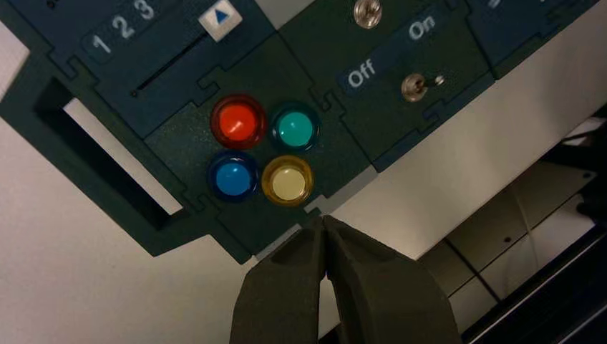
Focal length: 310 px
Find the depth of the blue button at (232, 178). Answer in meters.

0.185

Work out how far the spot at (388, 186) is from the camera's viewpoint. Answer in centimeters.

30.0

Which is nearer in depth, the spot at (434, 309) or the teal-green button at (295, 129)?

spot at (434, 309)

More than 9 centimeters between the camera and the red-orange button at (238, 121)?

Yes

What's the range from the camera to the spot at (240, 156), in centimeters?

18.7

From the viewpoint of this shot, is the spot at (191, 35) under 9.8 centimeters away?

No

